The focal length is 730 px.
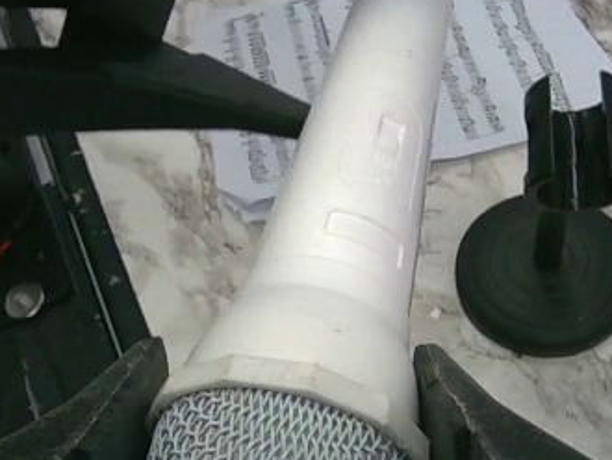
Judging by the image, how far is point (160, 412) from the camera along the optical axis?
117mm

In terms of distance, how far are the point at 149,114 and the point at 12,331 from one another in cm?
36.8

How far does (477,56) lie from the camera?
1.837 ft

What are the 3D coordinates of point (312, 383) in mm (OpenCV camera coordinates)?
(1, 23, 108)

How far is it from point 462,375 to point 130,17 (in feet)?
0.548

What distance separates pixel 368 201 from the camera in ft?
0.497

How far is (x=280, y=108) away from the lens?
22.8 cm

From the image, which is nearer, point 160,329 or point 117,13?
point 117,13

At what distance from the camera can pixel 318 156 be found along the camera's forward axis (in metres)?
0.162

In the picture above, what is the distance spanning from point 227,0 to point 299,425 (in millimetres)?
593

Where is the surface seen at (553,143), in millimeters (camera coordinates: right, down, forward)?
(99, -34, 290)

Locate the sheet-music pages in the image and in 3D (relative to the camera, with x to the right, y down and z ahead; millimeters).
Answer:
(471, 36), at (130, -151, 570)

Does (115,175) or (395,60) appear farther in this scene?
(115,175)

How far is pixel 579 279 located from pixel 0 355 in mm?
393

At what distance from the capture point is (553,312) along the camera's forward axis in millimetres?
433

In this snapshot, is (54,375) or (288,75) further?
(288,75)

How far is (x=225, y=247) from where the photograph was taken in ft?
1.715

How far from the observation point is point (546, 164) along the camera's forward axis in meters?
0.286
